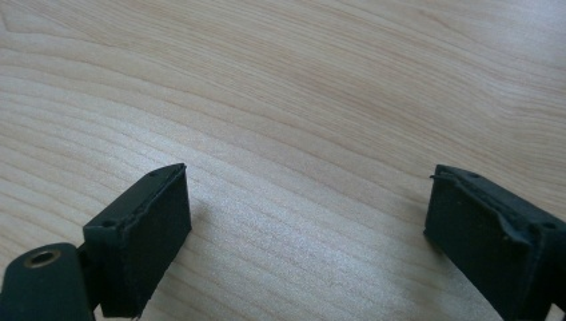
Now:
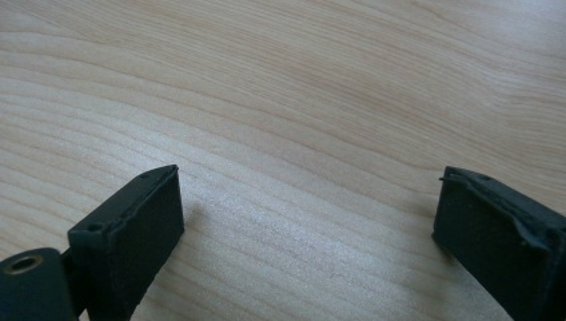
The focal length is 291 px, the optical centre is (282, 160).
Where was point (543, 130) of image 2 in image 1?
[549, 143]
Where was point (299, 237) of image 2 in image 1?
[299, 245]
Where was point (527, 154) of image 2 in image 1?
[532, 167]
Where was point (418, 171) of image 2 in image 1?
[421, 182]
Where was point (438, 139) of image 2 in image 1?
[442, 150]
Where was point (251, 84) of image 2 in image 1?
[256, 90]
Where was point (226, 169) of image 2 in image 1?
[228, 174]
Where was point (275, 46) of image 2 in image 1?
[281, 52]
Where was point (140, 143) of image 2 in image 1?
[144, 146]
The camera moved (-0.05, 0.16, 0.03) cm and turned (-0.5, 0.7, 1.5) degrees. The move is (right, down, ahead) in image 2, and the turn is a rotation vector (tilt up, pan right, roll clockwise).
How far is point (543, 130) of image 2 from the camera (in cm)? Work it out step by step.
In image 1: (549, 143)
Lens distortion: small
Corrected for the turn = (549, 143) rotated by (0.5, -0.7, -1.5) degrees = (542, 134)
Shift in y = 134 − 130 = 4 px, too small to triangulate
Estimated depth ≈ 11.5 cm
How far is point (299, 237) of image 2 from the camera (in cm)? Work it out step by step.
In image 1: (299, 245)
Lens distortion: small
Corrected for the turn = (299, 245) rotated by (0.5, -0.7, -1.5) degrees = (298, 242)
Shift in y = 242 − 237 = 5 px, too small to triangulate
Estimated depth ≈ 9.7 cm
